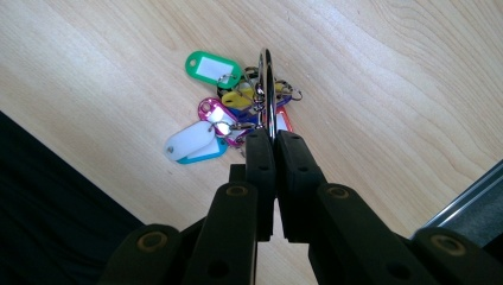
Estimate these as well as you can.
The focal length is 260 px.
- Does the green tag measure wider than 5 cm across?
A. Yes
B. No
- B
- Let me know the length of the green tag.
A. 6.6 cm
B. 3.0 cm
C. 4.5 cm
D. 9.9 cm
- C
